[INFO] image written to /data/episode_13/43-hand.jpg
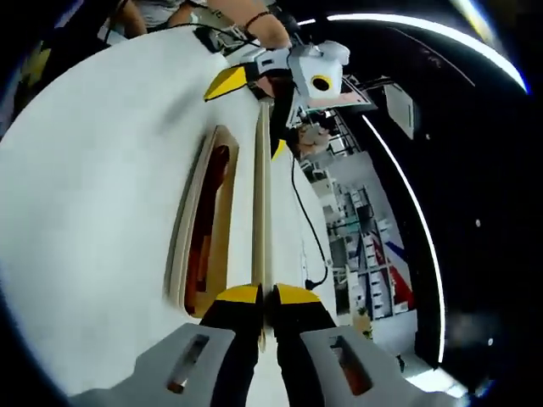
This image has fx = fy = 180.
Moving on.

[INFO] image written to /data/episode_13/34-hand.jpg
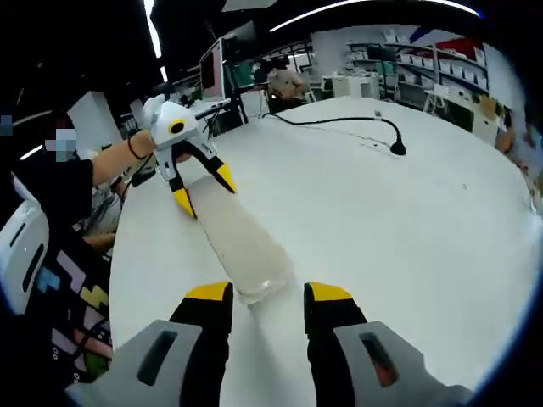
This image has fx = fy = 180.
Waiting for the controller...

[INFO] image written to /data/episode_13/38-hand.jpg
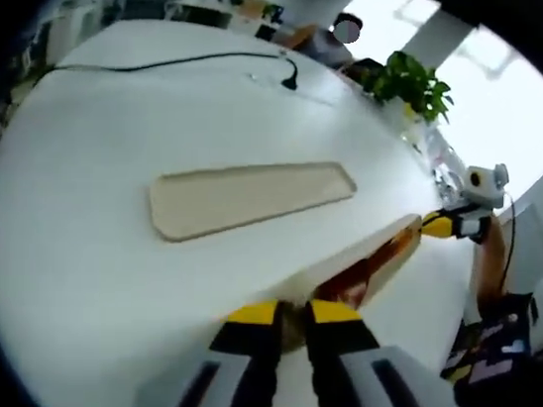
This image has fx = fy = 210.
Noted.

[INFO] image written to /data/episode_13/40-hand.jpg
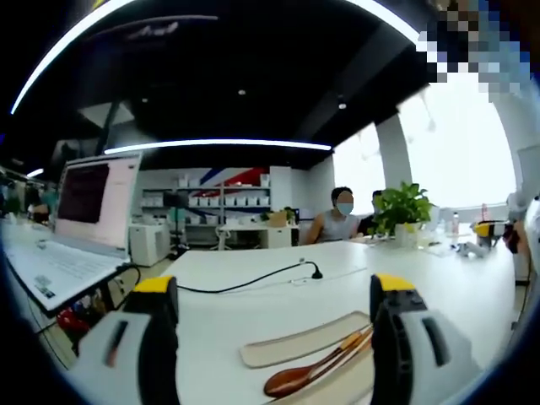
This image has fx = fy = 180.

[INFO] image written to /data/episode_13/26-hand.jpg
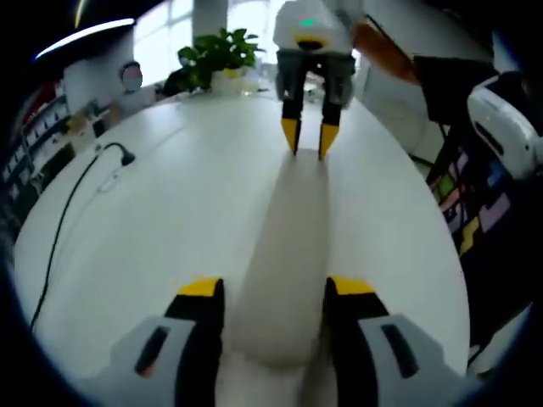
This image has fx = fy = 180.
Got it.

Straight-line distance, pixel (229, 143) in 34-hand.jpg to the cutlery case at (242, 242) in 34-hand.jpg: forty-one centimetres.
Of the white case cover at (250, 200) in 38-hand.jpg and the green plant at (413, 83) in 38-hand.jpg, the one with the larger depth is the green plant.
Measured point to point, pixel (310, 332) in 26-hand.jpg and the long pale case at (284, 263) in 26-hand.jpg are six centimetres apart.
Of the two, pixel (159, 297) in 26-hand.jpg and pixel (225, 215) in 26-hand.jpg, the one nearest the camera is pixel (159, 297) in 26-hand.jpg.
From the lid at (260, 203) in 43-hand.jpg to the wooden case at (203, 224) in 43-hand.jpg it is eight centimetres.
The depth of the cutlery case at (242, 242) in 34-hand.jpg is eighteen centimetres.
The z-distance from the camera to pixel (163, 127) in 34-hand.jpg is twenty-two centimetres.
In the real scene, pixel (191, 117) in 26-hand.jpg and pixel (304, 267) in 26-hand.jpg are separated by fifty-three centimetres, point to point.
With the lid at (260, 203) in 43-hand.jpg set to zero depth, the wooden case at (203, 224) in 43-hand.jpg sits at four centimetres.
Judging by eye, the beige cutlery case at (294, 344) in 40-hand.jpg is twenty-one centimetres from the camera.
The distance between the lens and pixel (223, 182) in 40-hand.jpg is five hundred four centimetres.
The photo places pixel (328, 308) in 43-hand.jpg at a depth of sixty-four centimetres.
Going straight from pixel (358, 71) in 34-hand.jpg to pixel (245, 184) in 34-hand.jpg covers five hundred fifty-three centimetres.
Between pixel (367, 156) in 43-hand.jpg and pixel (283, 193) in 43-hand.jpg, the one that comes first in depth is pixel (283, 193) in 43-hand.jpg.
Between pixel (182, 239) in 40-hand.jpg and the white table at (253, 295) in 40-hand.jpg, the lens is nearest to the white table at (253, 295) in 40-hand.jpg.
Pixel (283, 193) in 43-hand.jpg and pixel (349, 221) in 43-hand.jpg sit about three hundred sixty-five centimetres from each other.
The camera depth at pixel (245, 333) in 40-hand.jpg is twenty-five centimetres.
